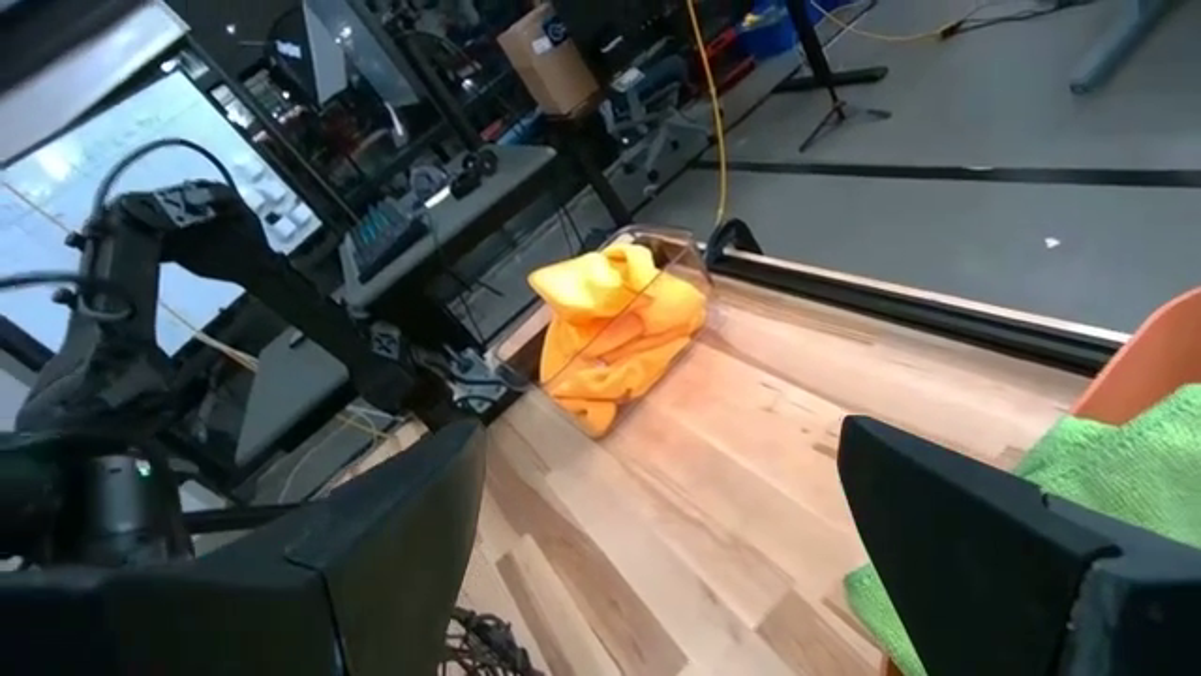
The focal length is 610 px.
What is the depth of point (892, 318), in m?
0.543
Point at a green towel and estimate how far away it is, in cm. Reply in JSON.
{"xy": [1123, 468], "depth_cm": 20.9}
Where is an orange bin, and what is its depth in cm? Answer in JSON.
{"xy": [1153, 365], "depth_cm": 28.6}
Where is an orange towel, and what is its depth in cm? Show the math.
Pixel: (627, 310)
Edge pixels: (541, 380), (655, 266)
Size in the image = sqrt((655 - 541)^2 + (380 - 266)^2) = 161 px
Real size ≈ 17.3 cm
Distance = focal length * real size / size in the image = 610 * 17.3 / 161 = 65.5 cm
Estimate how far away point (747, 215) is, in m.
2.780
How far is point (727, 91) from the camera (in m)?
4.228
